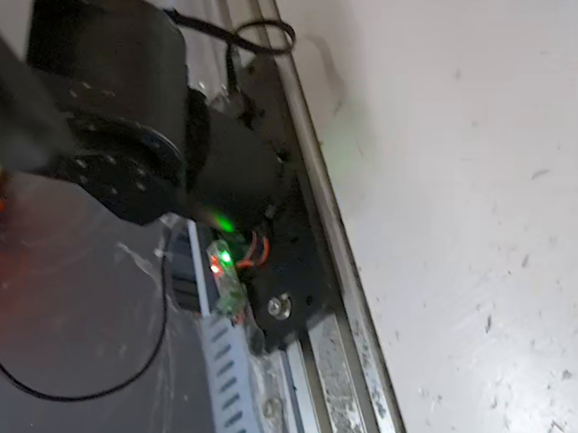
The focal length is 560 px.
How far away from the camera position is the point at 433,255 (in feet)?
0.929

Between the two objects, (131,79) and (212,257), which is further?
(212,257)

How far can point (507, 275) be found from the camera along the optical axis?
0.248m

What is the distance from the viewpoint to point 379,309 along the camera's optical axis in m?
0.303

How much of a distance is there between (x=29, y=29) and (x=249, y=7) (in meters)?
0.217

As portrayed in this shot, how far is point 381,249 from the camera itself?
0.313 m

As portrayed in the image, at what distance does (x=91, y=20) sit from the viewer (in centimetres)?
29.1

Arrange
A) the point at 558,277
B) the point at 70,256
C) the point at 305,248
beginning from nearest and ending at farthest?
the point at 558,277, the point at 305,248, the point at 70,256

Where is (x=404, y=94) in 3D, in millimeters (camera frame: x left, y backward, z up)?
(-69, -331, 65)

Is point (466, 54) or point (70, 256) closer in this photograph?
point (466, 54)

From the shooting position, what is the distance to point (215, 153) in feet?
1.106

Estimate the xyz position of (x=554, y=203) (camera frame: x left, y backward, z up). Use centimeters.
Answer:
(-12.1, -24.0, 0.7)

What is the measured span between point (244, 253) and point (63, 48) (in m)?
0.136

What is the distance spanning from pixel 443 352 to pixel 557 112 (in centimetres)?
12.1

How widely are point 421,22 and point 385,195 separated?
0.321ft

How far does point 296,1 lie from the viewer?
17.08 inches

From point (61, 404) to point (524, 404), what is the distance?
1.316 ft

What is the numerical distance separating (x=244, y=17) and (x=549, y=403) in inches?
14.01

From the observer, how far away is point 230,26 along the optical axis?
48.4 centimetres

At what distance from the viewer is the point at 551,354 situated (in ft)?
0.722

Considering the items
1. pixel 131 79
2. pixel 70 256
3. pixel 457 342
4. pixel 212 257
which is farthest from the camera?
pixel 70 256

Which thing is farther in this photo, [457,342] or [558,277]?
[457,342]

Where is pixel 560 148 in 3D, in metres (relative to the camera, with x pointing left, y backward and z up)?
(-0.126, -0.246, 0.031)
